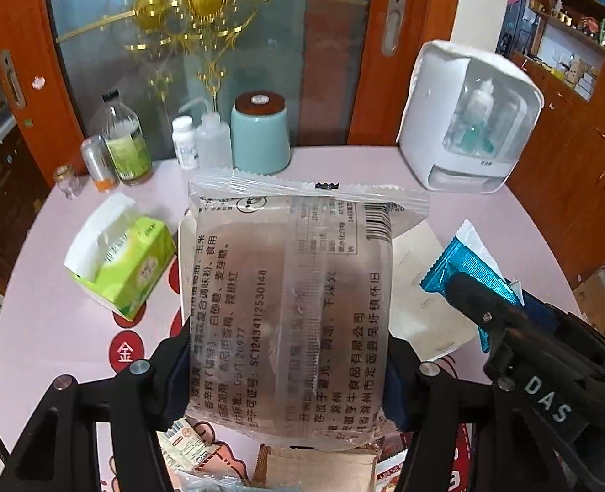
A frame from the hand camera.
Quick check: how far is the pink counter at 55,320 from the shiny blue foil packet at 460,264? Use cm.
I get 49.3 cm.
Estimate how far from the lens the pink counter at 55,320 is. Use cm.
28.9 cm from the camera.
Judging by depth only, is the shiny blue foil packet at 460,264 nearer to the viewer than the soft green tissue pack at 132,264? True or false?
true
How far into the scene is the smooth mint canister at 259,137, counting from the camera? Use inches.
Somewhere near 17.3 in.
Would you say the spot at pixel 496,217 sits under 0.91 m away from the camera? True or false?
true
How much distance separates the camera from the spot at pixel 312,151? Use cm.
56.8 cm or so.
